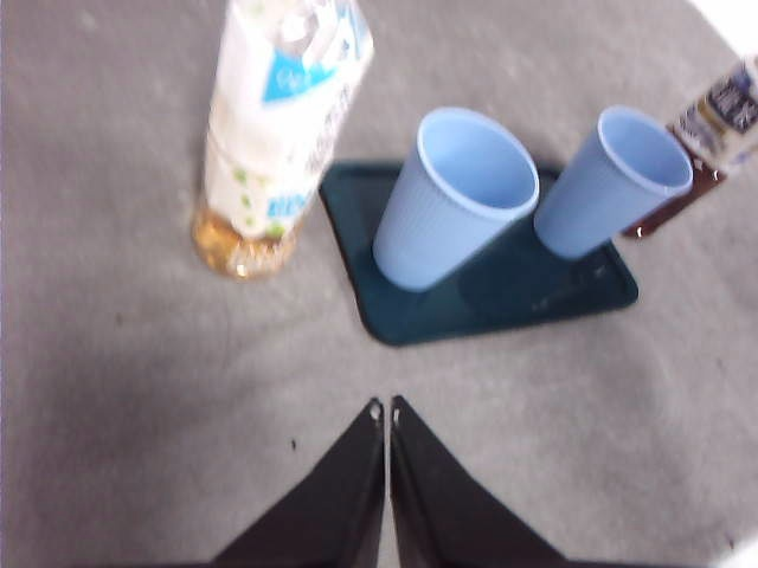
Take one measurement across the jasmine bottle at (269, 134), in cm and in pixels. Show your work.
Actual size ~ 6.2 cm
Opposite edges: (208, 124), (334, 146)
Size in the image = sqrt((334 - 208)**2 + (146 - 124)**2) = 128 px
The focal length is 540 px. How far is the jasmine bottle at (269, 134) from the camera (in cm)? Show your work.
Distance = focal length * actual size / size in the image = 540 * 6.2 / 128 = 26.2 cm
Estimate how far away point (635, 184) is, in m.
0.384
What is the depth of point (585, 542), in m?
0.342
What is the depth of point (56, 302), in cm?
30.0
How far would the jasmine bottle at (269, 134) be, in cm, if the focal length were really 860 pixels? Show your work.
Distance = focal length * actual size / size in the image = 860 * 6.2 / 128 = 41.7 cm
